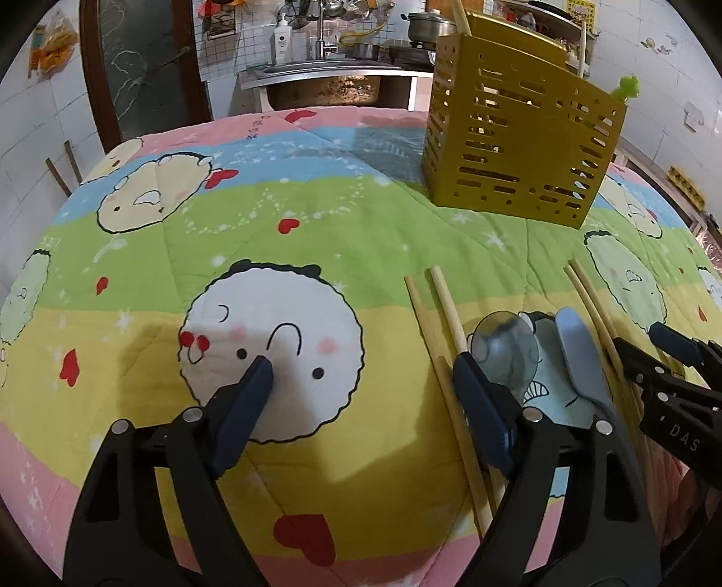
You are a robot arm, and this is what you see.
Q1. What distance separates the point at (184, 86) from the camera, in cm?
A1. 88.9 cm

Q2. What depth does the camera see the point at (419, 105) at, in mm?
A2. 935 mm

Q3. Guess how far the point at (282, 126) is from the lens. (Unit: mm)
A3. 284 mm

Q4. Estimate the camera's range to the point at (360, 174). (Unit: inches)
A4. 8.3 in

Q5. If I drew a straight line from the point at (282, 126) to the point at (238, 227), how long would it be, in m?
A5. 0.189 m

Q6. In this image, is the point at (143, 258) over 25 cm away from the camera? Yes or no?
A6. no

